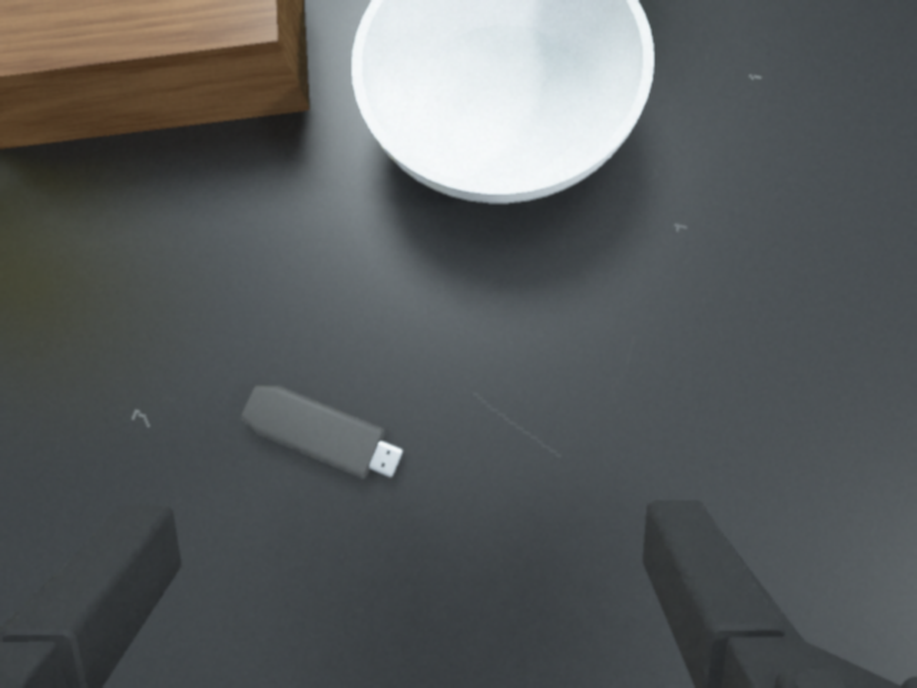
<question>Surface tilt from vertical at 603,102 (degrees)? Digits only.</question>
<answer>50</answer>
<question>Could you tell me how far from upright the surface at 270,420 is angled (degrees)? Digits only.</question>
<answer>90</answer>
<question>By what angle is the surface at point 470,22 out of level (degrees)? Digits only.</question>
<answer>35</answer>
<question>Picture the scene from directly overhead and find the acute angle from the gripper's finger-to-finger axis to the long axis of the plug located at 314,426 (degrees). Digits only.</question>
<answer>23</answer>
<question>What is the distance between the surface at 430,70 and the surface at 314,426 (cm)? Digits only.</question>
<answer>11</answer>
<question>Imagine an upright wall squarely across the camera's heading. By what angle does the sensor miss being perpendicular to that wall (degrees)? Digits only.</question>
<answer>14</answer>
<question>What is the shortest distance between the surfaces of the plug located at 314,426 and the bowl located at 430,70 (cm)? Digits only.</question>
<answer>7</answer>
